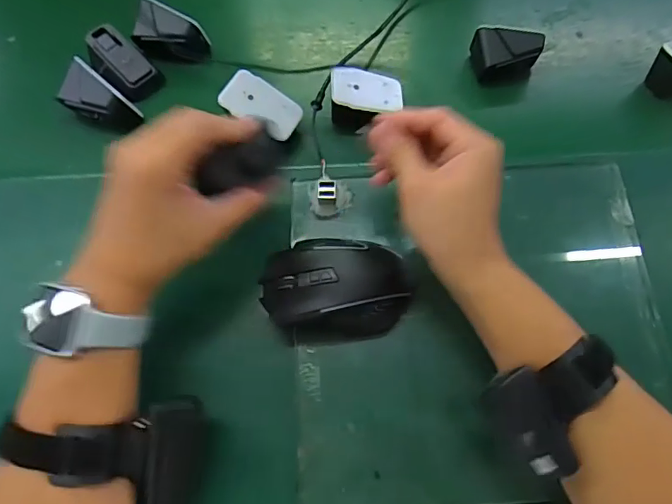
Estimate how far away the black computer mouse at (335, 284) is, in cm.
39.4
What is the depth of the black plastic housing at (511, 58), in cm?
50.4
